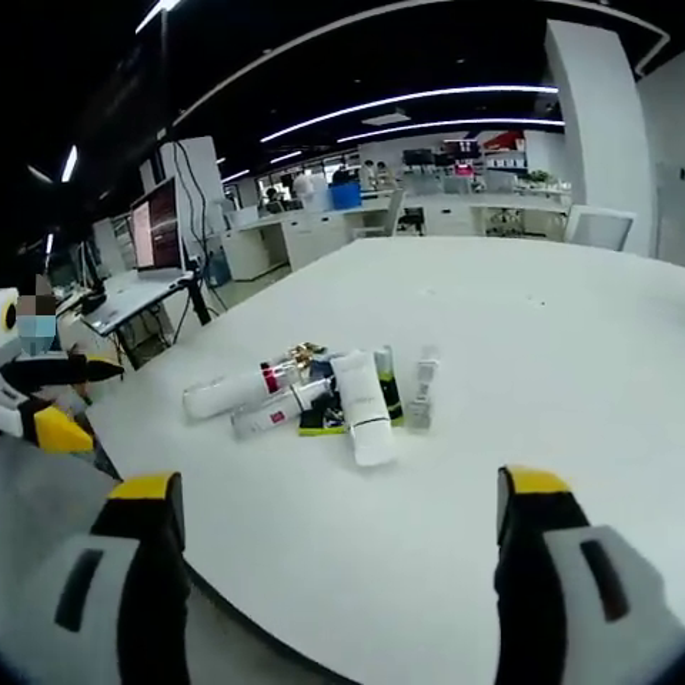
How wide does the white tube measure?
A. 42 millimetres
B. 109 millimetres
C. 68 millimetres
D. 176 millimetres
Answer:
A
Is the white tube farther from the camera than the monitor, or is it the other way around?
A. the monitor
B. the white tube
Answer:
A
